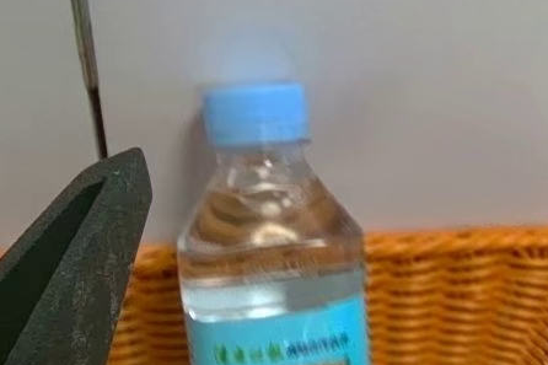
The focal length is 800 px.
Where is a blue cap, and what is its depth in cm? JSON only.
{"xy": [256, 112], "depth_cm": 25.4}
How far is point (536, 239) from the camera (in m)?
0.335
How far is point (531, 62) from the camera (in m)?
0.299
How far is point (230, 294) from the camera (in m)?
0.243
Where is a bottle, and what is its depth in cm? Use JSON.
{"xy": [272, 237], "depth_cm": 24.4}
